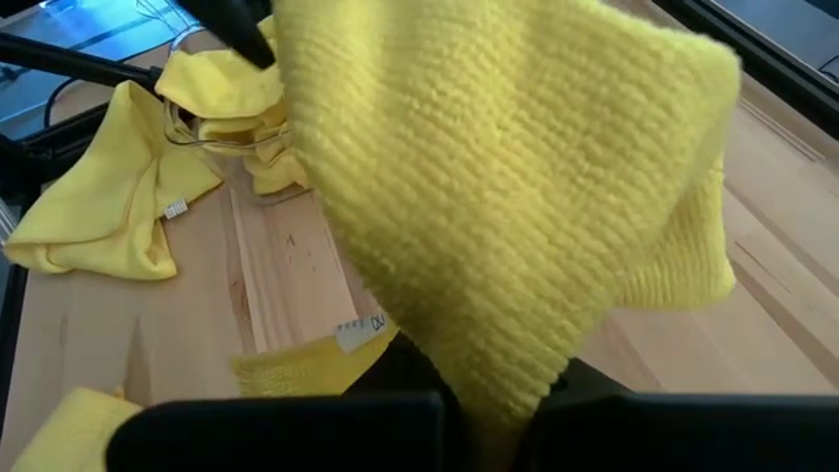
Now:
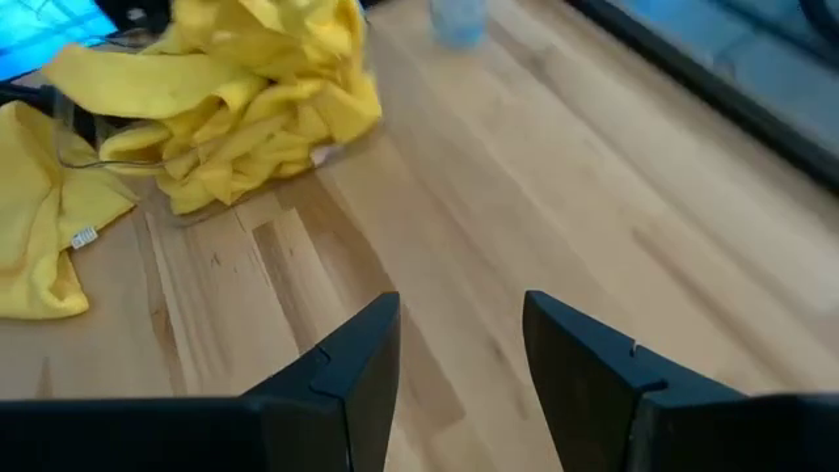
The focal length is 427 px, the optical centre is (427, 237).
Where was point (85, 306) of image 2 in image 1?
[174, 271]
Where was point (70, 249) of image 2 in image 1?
[163, 218]
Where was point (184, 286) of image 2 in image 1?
[260, 262]
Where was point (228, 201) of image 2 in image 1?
[305, 185]
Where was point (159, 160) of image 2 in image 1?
[250, 142]
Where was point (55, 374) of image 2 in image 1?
[145, 331]
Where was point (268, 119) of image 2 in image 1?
hidden
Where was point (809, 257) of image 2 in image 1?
out of view
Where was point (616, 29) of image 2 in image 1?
[712, 36]
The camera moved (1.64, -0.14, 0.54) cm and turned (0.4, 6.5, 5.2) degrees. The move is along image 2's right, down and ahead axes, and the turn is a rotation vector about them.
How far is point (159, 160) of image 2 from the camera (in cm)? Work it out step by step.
Same point in image 1: (250, 142)
Lens distortion: small
With the camera's turn undone = (250, 142) rotated by (-0.4, -6.5, -5.2) degrees = (182, 159)
Parallax in x = 182 - 159 = 23 px
Pixels from centre = 182 - 427 = -245 px
Depth = (focal length * move right - pixels from centre * move ahead) / parallax = (427 * 1.64 - (-245) * 0.54) / 23 = (700.28 - (-132.3)) / 23 = 832.58 / 23 = 36.2 cm
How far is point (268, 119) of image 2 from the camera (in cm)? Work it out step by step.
Same point in image 1: hidden, so can't triangulate
Depth by eye: about 35.5 cm
